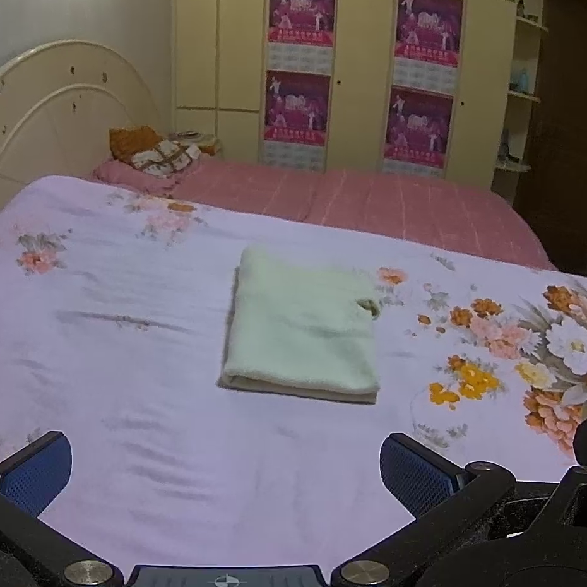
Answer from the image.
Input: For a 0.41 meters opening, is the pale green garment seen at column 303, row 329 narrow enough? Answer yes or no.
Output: yes
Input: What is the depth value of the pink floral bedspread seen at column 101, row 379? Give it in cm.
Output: 54.4
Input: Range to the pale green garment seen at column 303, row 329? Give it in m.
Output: 0.597
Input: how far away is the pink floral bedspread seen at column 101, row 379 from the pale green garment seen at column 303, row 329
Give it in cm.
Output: 25.7
